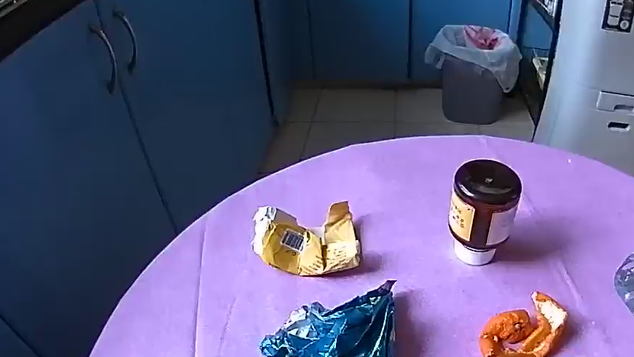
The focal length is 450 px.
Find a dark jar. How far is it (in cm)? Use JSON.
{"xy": [484, 210], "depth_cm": 26.5}
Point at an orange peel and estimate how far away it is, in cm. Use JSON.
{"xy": [524, 334], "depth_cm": 26.5}
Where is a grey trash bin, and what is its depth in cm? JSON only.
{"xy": [473, 71], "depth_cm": 137.0}
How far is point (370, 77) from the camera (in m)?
1.65
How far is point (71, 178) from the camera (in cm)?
46.5
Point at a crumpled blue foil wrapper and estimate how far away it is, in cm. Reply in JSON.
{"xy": [334, 334], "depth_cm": 24.7}
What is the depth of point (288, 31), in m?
1.52
